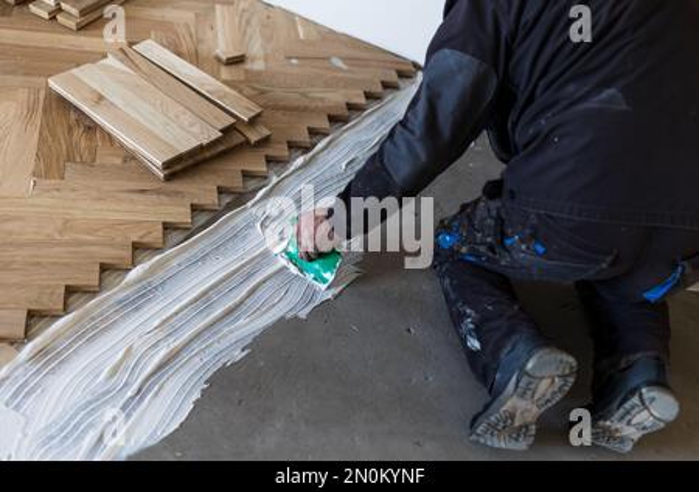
Please estimate how far the work boot at (x=522, y=396) lies from pixel (x=572, y=246). Use a full sentence.
Answer:
The distance from the work boot at (x=522, y=396) to pixel (x=572, y=246) is 0.34m.
The stack of wooden planks at (x=160, y=107): more than 7m from the lens or not? Answer yes or no.
Answer:
no
Is the separation between pixel (x=36, y=120) and the camera under 1.6m? Answer yes or no.
Answer:
no
How far are the stack of wooden planks at (x=160, y=107) and the wooden plank at (x=132, y=190) from each other? Use a full sentence.
Answer:
As the crow flies, the stack of wooden planks at (x=160, y=107) to the wooden plank at (x=132, y=190) is 0.28m.
